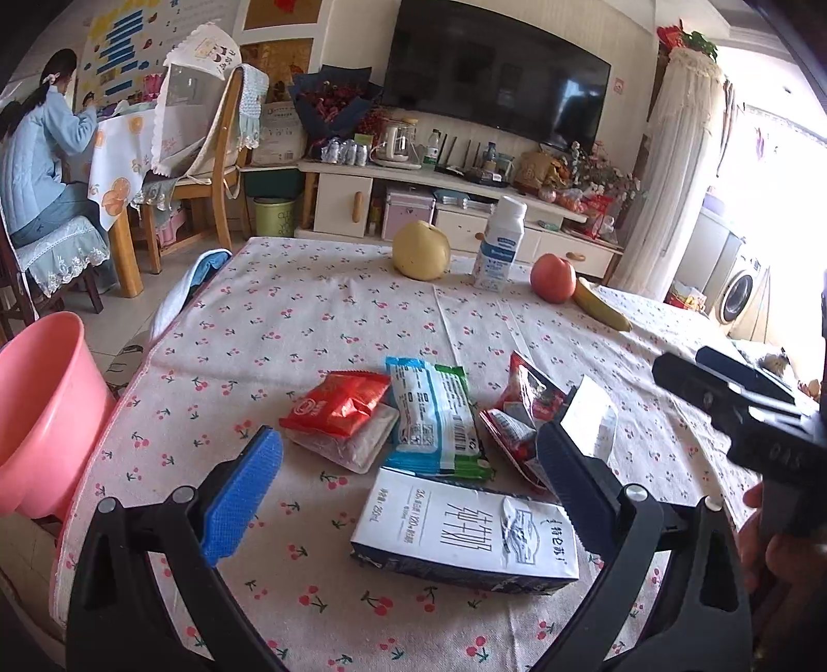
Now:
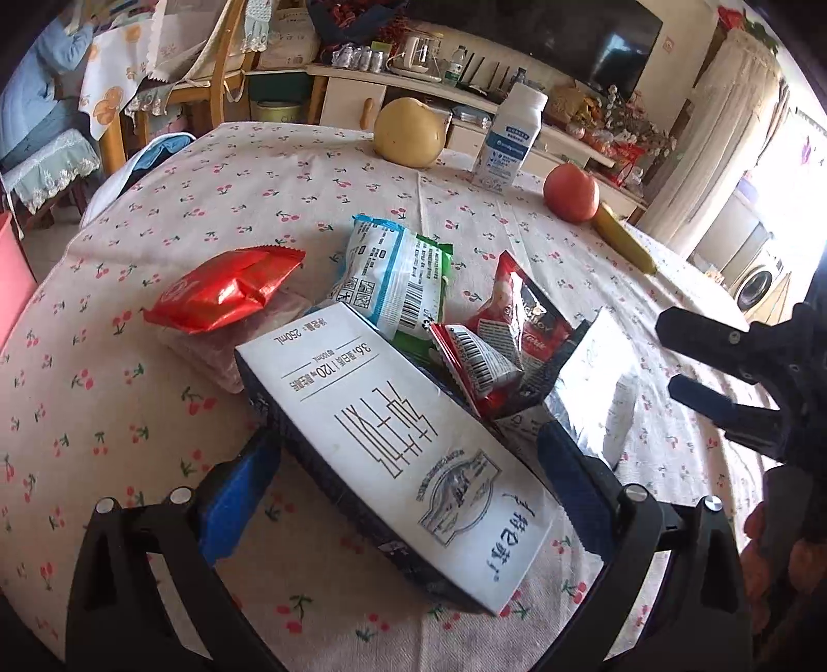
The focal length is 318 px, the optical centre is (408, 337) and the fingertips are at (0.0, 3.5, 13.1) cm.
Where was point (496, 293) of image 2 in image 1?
[512, 384]
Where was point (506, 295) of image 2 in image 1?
[519, 384]
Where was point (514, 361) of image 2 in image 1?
[530, 425]
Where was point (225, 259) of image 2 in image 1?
[333, 383]
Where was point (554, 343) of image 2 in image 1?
[554, 408]
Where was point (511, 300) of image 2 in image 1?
[522, 386]
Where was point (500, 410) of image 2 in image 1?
[527, 456]
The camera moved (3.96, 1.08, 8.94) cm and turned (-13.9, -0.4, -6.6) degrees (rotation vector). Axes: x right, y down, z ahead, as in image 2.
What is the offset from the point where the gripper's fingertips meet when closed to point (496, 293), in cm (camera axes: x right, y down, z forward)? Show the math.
Match in image 1: (512, 384)
Lens distortion: too large to triangulate
Depth ≈ 17.0 cm
Right of the camera ≈ 4.9 cm
Down from the camera ≈ -2.4 cm
Offset = (right, down, depth) − fingertips = (4.9, -2.4, 17.0) − (0.0, 3.5, 13.1) = (4.9, -5.9, 3.9) cm
Between the fingers? no
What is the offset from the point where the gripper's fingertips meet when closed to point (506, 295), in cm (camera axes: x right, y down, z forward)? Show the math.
Match in image 1: (519, 384)
Lens distortion: too large to triangulate
Depth ≈ 16.9 cm
Right of the camera ≈ 5.4 cm
Down from the camera ≈ -2.3 cm
Offset = (right, down, depth) − fingertips = (5.4, -2.3, 16.9) − (0.0, 3.5, 13.1) = (5.4, -5.8, 3.8) cm
Between the fingers? no
